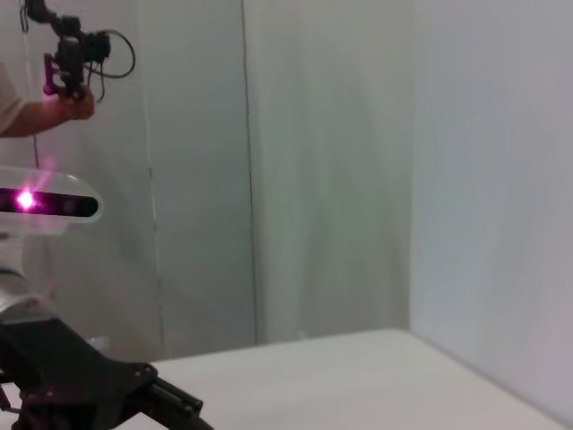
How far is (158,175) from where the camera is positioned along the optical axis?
2.102 meters

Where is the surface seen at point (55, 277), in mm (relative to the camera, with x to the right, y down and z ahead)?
(-885, 227, 2039)

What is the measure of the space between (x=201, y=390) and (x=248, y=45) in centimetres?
172.4

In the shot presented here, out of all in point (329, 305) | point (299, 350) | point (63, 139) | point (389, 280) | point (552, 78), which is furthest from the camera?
point (63, 139)

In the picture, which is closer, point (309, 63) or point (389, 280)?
point (389, 280)

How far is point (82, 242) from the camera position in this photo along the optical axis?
2.054 m

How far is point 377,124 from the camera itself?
3.923 feet

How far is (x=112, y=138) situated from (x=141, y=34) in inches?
15.96

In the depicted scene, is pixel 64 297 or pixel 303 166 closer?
pixel 303 166

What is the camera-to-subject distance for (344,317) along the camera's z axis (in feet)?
4.550

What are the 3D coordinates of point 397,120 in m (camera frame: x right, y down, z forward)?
(0.216, -0.198, 1.122)

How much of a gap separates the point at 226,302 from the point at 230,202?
16.05 inches

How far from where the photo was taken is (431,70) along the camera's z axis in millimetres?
774

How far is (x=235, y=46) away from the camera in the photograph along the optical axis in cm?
213.5

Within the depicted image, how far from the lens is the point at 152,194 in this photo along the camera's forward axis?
2.103 metres

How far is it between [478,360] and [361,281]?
0.583 metres

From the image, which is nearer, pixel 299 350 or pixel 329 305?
pixel 299 350

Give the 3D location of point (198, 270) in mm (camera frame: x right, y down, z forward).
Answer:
(-378, 215, 2174)

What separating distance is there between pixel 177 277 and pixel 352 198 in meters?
1.072

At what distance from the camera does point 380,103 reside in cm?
118.2

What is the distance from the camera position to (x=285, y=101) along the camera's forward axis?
1.752 m

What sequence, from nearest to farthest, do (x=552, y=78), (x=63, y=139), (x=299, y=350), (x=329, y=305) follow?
1. (x=552, y=78)
2. (x=299, y=350)
3. (x=329, y=305)
4. (x=63, y=139)

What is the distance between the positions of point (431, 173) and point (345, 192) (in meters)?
0.572
